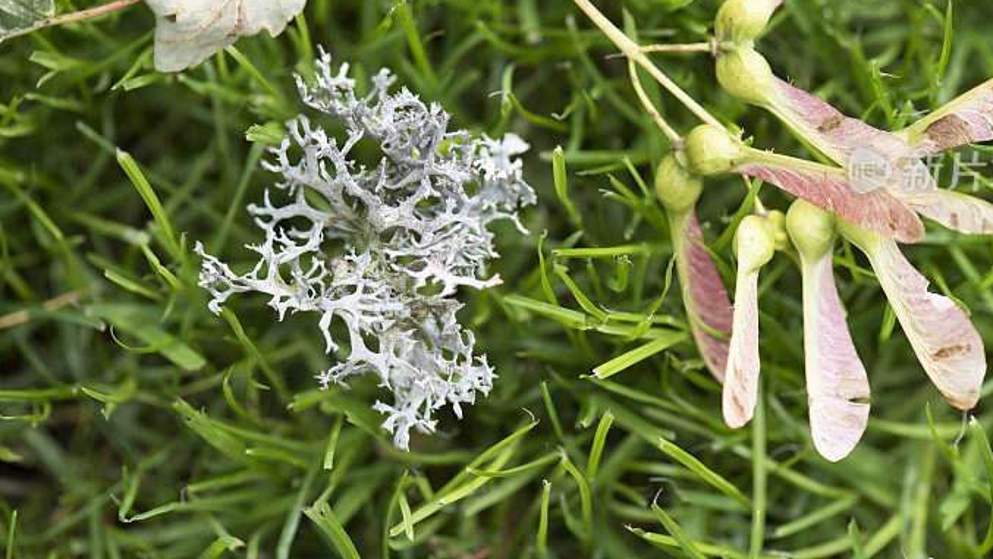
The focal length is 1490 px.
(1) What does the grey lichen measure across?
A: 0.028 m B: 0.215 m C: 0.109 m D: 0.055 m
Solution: D
